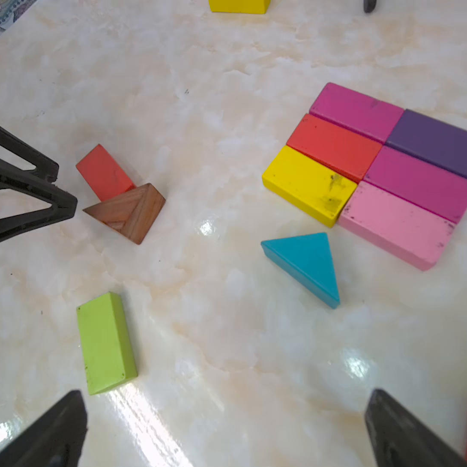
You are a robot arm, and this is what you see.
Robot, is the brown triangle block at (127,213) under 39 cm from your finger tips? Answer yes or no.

Yes

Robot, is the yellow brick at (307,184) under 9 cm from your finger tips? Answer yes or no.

No

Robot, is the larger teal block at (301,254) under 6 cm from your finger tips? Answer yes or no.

No

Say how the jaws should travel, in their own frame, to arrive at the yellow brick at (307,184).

Right 5.6 cm, up 3.4 cm, forward 13.8 cm

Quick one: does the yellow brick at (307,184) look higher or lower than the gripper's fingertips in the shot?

Higher

